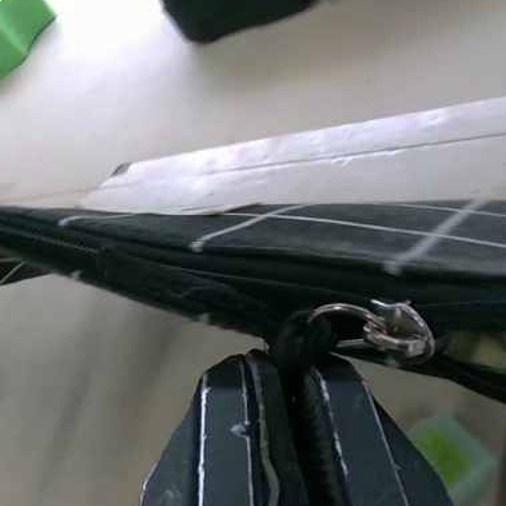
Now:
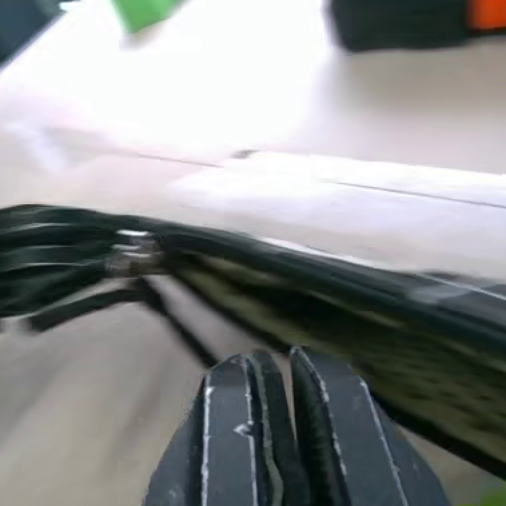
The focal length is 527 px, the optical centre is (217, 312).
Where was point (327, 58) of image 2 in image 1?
[179, 55]
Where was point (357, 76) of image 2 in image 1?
[208, 66]
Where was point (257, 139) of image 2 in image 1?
[125, 152]
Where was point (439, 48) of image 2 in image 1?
[279, 18]
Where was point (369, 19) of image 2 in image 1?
[204, 7]
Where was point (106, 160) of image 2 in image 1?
out of view
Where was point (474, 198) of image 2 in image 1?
[337, 151]
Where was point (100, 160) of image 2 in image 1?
out of view
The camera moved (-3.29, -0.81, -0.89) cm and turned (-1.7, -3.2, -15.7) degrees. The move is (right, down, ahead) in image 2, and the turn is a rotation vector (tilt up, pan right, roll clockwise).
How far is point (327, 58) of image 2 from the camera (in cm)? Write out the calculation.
Same point in image 1: (179, 55)
Lens distortion: small
Without the rotation = (179, 55) rotated by (1.7, 3.2, 15.7) degrees = (282, 39)
Disparity in x = 282 - 327 = -45 px
Pixels from centre = 282 - 217 = 65 px
Depth = (focal length × move right - pixels from centre × move ahead) / disparity = (527 × (-3.29) - 65 × (-0.89)) / (-45) = (-1733.83 - (-57.85)) / (-45) = -1675.98 / (-45) = 37.2 cm
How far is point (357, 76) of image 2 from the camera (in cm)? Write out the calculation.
Same point in image 1: (208, 66)
Lens distortion: small
Without the rotation = (208, 66) rotated by (1.7, 3.2, 15.7) degrees = (308, 57)
Disparity in x = 308 - 357 = -49 px
Pixels from centre = 308 - 217 = 91 px
Depth = (focal length × move right - pixels from centre × move ahead) / disparity = (527 × (-3.29) - 91 × (-0.89)) / (-49) = (-1733.83 - (-80.99)) / (-49) = -1652.84 / (-49) = 33.7 cm
